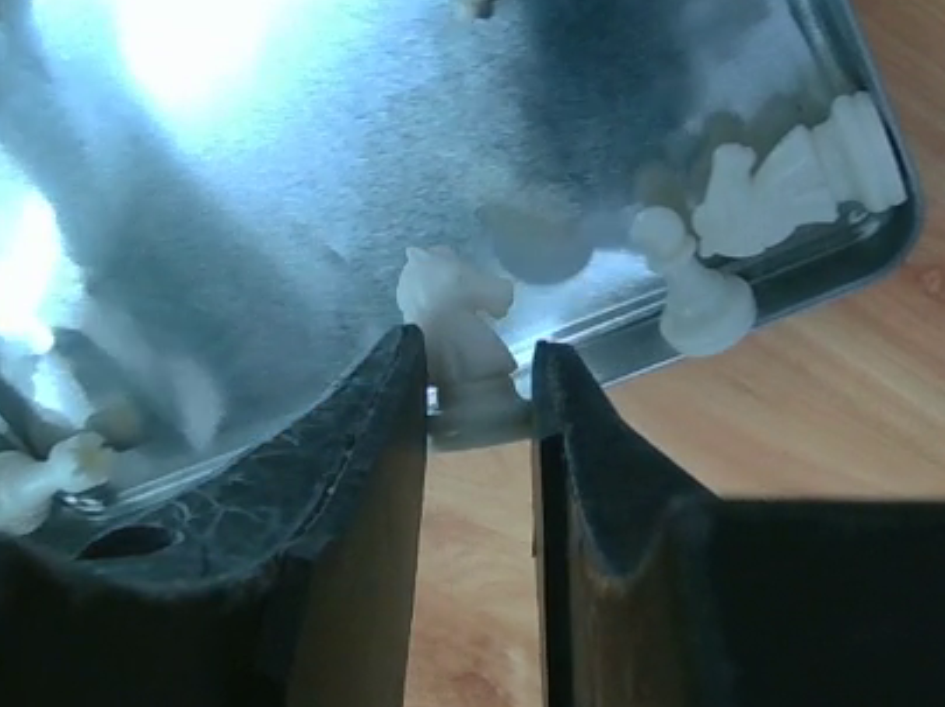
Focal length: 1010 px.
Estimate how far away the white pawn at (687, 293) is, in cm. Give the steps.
Physical size: about 2.4 cm
Edges: (631, 236), (736, 342)
Size in the image = sqrt((736 - 631)^2 + (342 - 236)^2) = 149 px
Depth = focal length * physical size / size in the image = 1010 * 2.4 / 149 = 16.3 cm
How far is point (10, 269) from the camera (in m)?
0.192
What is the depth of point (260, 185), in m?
0.175
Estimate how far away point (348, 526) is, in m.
0.080
